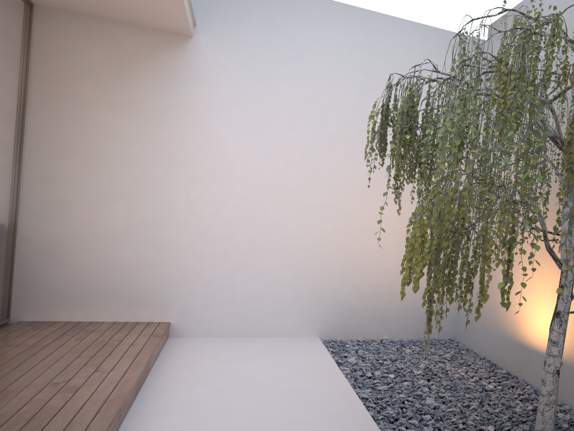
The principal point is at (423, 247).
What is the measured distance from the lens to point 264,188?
433 cm

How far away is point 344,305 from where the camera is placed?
4689mm

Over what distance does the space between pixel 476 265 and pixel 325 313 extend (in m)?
2.94

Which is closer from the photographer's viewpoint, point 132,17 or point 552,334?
point 552,334

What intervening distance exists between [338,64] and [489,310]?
9.08ft

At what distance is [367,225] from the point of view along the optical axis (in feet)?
15.5

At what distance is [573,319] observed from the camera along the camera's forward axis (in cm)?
341

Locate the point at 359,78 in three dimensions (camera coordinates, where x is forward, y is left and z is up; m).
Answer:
(4.58, 0.61, 1.63)

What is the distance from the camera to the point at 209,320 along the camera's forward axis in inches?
167

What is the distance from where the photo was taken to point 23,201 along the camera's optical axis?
12.1 ft

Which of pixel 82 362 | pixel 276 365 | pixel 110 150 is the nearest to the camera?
pixel 82 362

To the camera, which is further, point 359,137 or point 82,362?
point 359,137

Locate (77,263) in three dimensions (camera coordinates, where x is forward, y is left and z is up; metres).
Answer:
(3.85, 2.80, -0.13)

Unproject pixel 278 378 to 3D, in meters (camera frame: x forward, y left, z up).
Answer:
(3.34, 0.98, -0.93)

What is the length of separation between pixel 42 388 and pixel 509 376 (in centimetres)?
314

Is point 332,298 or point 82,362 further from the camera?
point 332,298

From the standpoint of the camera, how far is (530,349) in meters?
3.86

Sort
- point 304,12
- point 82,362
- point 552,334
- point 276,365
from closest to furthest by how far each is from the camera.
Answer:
point 552,334 → point 82,362 → point 276,365 → point 304,12

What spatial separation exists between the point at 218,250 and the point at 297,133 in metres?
1.27

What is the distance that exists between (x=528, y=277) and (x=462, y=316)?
125 centimetres

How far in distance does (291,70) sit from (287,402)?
2.97m

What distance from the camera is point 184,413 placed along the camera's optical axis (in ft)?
8.66

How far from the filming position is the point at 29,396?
2358mm
